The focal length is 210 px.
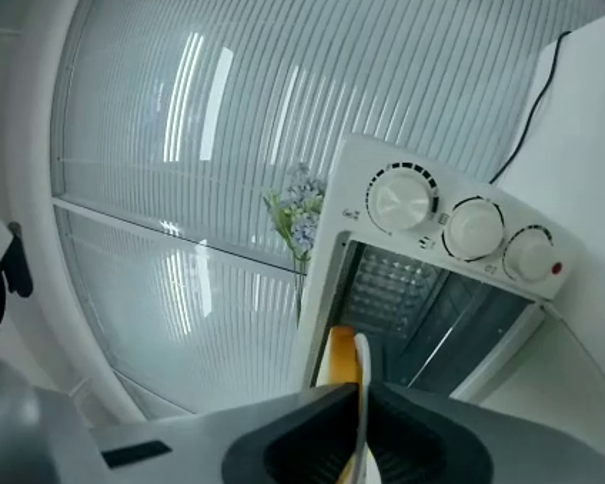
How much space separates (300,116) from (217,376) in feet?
3.137

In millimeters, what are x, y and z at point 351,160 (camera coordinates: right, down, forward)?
(33, -59, 149)

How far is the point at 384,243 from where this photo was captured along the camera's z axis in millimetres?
164

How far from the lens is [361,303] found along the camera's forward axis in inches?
19.00

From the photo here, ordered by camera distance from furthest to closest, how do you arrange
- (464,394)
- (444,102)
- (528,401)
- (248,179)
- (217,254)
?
(217,254)
(248,179)
(444,102)
(464,394)
(528,401)

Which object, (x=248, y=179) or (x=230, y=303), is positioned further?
(x=230, y=303)

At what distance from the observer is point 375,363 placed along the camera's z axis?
407 mm

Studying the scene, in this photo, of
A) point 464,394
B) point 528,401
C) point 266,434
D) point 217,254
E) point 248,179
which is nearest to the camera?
point 266,434

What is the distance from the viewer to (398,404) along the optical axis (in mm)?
63

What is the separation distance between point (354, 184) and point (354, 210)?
0.019m

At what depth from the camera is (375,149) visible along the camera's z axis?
141 millimetres

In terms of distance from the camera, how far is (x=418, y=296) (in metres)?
0.428

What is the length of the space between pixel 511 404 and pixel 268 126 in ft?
2.063

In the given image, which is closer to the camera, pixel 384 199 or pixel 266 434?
pixel 266 434

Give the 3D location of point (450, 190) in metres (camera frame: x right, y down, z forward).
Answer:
(0.104, -0.041, 0.132)

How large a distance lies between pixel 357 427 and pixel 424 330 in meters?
0.392

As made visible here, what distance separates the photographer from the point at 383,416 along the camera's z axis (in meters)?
0.069

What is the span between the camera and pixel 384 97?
14.69 inches

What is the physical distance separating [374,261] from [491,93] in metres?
0.442

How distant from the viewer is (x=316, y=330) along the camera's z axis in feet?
0.709

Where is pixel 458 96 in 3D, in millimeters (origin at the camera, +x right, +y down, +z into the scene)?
(283, -307, 321)

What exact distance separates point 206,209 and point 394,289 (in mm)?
503

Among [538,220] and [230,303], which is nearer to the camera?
[538,220]
